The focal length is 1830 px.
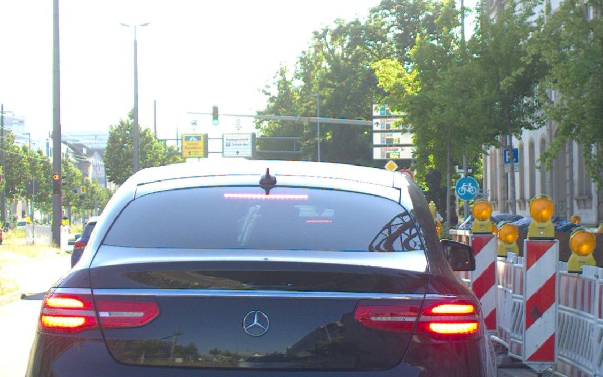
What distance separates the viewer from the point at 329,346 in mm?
7032

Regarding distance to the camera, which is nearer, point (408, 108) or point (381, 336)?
point (381, 336)

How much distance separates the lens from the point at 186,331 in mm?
7043

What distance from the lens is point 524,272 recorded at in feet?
58.8

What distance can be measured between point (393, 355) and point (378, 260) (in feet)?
1.42

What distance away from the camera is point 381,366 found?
277 inches

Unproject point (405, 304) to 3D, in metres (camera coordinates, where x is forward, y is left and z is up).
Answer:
(7.08, -0.40, -0.45)

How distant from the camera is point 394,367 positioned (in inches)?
277

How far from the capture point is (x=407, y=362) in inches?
275

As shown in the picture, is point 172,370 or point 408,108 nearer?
point 172,370

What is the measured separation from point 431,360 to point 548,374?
10403mm

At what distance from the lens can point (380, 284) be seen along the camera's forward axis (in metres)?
7.07

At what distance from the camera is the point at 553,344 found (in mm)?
15254

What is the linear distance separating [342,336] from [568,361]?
8.65 metres

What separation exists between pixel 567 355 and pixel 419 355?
27.8ft

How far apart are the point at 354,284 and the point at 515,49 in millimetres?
35081

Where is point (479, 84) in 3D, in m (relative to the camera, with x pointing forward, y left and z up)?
(43.02, -4.19, 2.43)

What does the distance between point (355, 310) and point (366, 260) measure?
0.30 meters

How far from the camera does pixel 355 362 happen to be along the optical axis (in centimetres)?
697

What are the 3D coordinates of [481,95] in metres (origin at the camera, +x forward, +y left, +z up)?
(43.85, -4.32, 2.22)
